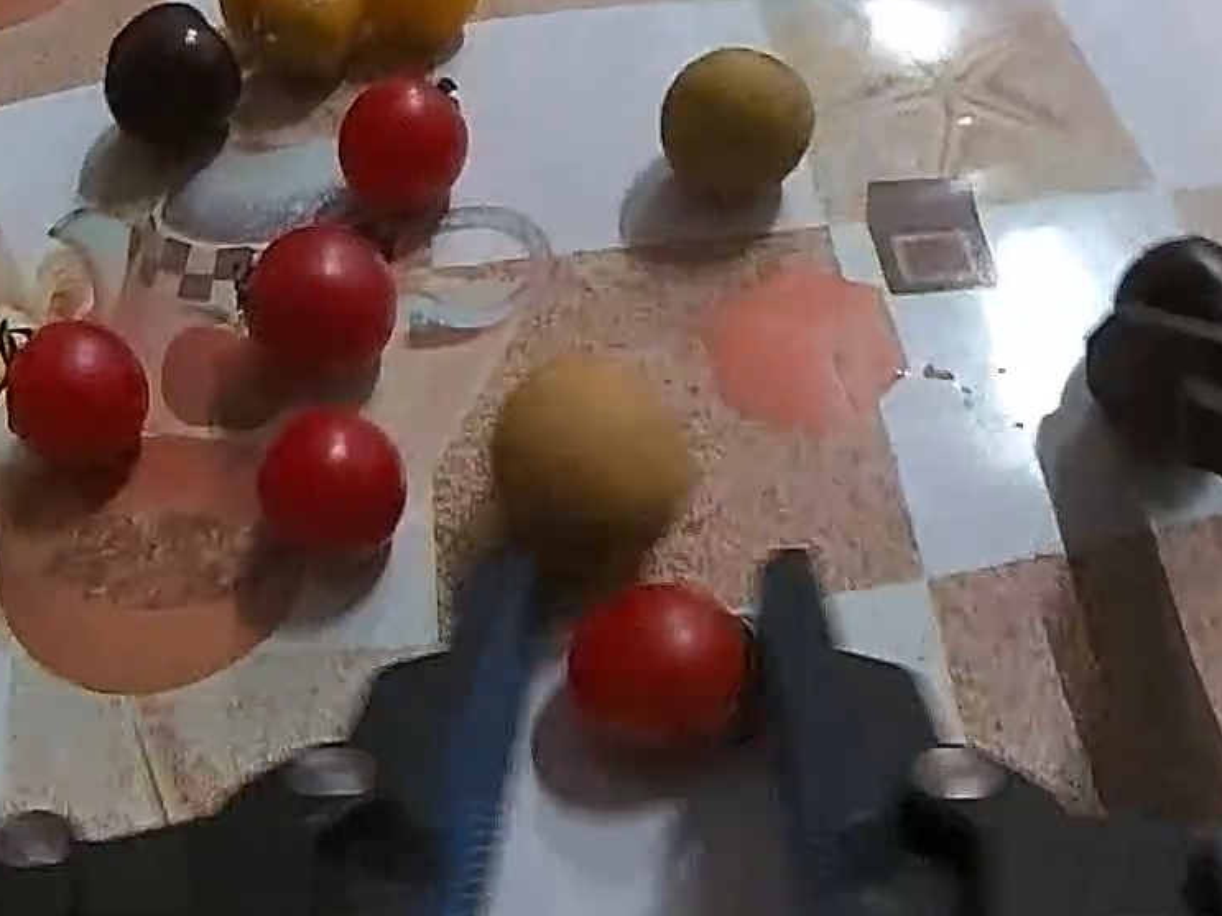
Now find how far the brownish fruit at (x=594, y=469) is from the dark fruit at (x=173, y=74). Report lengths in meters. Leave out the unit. 0.111
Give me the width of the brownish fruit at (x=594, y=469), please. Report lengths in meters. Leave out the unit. 0.024
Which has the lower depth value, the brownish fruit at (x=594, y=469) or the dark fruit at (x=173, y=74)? brownish fruit
